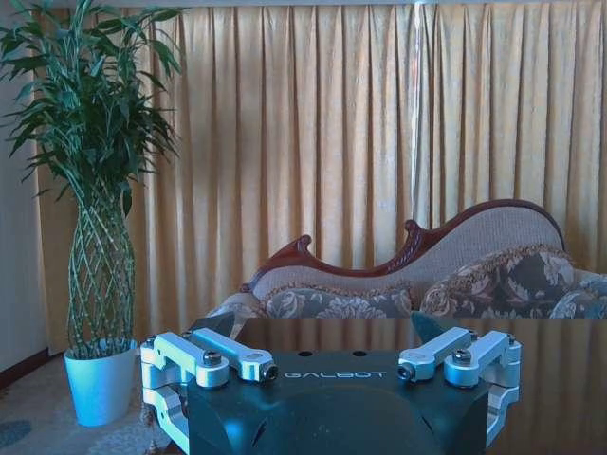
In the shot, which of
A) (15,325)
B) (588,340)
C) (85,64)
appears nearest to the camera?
(588,340)

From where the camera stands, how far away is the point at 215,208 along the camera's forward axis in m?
2.52

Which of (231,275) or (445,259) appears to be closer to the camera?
(445,259)

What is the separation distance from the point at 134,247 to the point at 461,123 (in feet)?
7.66

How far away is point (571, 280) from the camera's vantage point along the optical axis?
5.448 ft

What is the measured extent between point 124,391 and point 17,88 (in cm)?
193.8

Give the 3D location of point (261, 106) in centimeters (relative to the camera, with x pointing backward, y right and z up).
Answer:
(-245.8, -28.7, 82.9)

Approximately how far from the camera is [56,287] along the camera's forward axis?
2536 millimetres

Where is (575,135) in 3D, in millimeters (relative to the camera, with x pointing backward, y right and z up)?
(-2468, 1802, 649)

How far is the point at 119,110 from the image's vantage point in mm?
1772

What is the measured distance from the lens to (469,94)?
2459 mm

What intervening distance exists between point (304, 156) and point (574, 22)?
1.96 metres

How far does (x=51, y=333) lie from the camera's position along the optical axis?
2.56m

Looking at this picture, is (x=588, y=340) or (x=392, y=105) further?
(x=392, y=105)

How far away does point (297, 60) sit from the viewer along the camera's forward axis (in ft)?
7.99

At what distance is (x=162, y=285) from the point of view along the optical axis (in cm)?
251.9

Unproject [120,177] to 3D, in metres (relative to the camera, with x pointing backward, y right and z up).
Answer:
(-1.823, -0.901, 0.268)

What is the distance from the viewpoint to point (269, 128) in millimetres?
2470

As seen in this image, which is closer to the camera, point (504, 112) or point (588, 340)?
point (588, 340)

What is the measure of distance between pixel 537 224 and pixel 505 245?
22.5cm

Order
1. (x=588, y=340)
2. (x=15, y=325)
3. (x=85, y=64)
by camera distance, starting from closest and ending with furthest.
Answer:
(x=588, y=340)
(x=85, y=64)
(x=15, y=325)

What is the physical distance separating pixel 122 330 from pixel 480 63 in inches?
106.77

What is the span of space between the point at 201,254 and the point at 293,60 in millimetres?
1425
